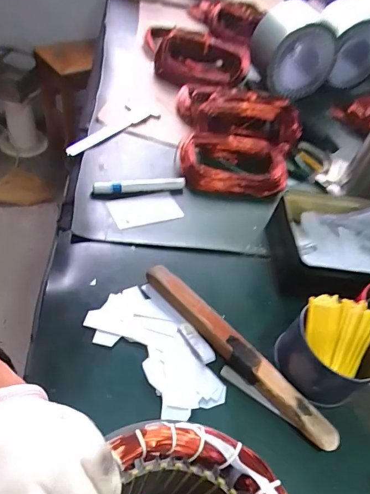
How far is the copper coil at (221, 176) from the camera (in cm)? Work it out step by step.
Edges: (177, 160), (287, 171)
Actual size across the line of sight ≈ 18.4 cm
Size in the image = √((287 − 177)² + (171 − 160)²) = 111 px
Focal length ≈ 390 px
Distance from the camera = focal length × actual size / size in the image = 390 × 18.4 / 111 = 64.6 cm
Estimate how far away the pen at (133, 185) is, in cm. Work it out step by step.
Edges: (92, 189), (185, 184)
Actual size across the line of sight ≈ 14.2 cm
Size in the image = √((185 − 92)² + (189 − 184)²) = 93 px
Distance from the camera = focal length × actual size / size in the image = 390 × 14.2 / 93 = 59.5 cm
